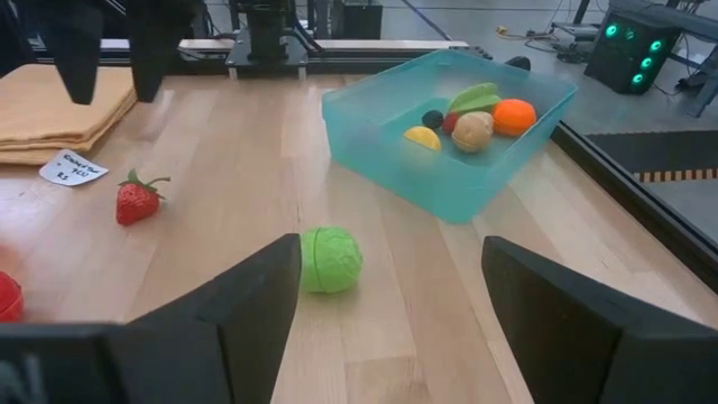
The camera sees the surface at [577, 233] at a depth of 330 millimeters.
The distance from the camera to the surface at [502, 248] is 96 millimeters.
The surface at [256, 143] has a depth from the camera of 422 millimeters.
